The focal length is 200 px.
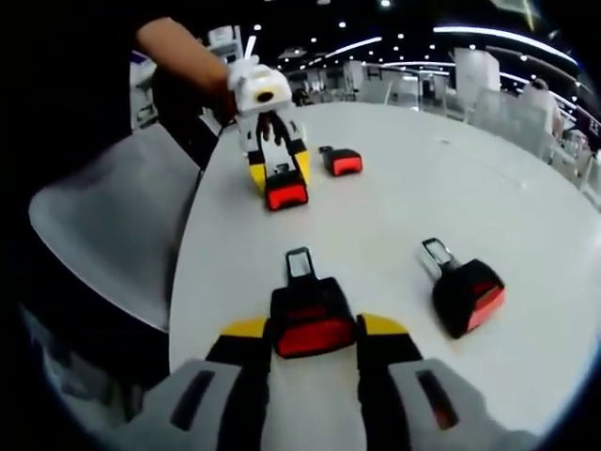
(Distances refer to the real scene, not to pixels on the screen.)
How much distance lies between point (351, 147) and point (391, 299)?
359mm

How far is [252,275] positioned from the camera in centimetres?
17.2

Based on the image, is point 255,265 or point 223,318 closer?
point 223,318

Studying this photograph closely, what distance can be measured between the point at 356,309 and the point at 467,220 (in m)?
0.17

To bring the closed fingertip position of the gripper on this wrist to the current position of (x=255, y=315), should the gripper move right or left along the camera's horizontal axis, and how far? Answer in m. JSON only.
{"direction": "left", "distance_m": 0.044}

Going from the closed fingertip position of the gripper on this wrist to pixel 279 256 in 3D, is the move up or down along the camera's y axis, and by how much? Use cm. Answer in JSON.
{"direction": "up", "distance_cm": 3.7}

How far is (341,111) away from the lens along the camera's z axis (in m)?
0.90

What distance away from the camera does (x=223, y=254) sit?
7.88 inches

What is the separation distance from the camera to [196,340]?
0.13 meters

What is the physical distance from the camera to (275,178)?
252 millimetres

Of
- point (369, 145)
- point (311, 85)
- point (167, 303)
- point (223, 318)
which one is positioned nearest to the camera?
point (223, 318)

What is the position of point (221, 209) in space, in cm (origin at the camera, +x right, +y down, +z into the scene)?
(-12.8, -3.2, 27.6)

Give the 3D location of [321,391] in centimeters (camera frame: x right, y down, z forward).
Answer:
(0.9, 9.8, 9.2)

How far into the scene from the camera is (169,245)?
0.23 metres

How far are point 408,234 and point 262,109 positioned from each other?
0.24m

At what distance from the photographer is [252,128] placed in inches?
9.83

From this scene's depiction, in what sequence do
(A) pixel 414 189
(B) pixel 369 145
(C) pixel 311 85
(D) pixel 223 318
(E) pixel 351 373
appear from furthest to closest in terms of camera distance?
(C) pixel 311 85 → (B) pixel 369 145 → (A) pixel 414 189 → (D) pixel 223 318 → (E) pixel 351 373

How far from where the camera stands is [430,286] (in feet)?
0.44

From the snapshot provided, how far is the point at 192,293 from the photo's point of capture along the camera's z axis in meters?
0.16

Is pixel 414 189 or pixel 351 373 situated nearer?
pixel 351 373

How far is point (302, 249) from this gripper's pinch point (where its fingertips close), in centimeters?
7.1

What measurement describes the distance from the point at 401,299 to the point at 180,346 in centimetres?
18.3

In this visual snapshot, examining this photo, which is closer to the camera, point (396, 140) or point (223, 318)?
point (223, 318)

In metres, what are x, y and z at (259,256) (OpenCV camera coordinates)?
(-0.047, 0.025, 0.190)

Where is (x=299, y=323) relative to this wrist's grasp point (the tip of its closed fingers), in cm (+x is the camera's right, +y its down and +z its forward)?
(-0.9, -0.9, -2.2)

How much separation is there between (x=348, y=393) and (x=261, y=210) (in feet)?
0.72

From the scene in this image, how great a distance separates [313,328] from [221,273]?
11.7 centimetres
